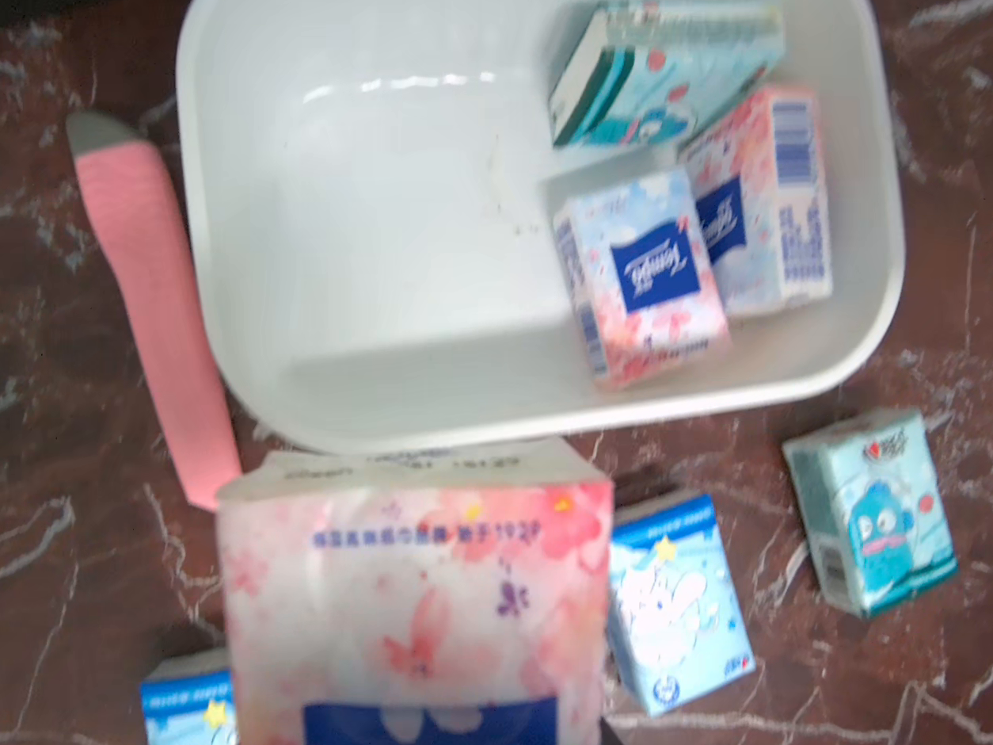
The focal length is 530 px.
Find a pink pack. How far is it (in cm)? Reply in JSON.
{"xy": [414, 577], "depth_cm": 6.3}
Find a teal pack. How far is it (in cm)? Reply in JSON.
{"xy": [863, 465], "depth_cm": 22.7}
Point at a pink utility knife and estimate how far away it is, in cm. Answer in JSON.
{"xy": [123, 174], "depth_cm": 21.3}
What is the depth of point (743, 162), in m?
0.207
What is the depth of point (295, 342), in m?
0.228
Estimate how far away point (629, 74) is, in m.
0.199
